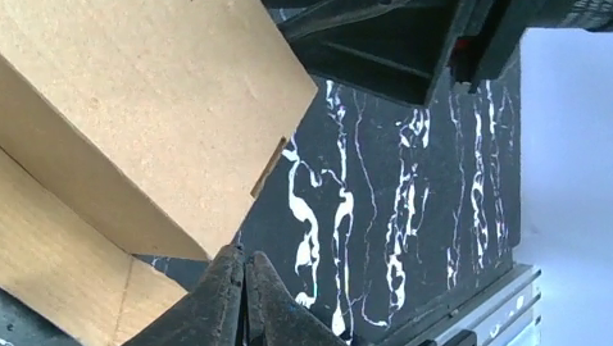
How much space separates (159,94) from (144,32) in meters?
0.020

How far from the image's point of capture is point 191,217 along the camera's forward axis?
7.53 inches

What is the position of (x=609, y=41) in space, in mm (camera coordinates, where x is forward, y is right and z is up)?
(587, 300, 130)

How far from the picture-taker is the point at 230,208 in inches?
8.11

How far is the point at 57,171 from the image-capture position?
0.595 ft

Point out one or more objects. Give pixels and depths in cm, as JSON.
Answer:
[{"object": "box", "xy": [64, 50], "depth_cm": 15.3}]

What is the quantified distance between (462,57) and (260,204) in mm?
126

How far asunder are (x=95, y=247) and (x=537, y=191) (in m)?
0.561

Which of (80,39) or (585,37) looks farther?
(585,37)

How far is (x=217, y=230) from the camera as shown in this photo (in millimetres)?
201

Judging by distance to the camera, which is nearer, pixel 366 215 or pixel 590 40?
pixel 366 215

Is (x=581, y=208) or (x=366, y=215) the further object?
(x=581, y=208)

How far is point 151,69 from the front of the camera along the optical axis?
0.177 meters

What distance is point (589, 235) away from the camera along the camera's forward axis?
0.629 meters

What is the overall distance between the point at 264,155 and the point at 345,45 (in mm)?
56

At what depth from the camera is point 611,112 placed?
59.7 centimetres

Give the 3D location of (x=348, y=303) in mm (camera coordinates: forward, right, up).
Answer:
(368, 27, -86)

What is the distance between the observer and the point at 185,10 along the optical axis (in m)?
0.187
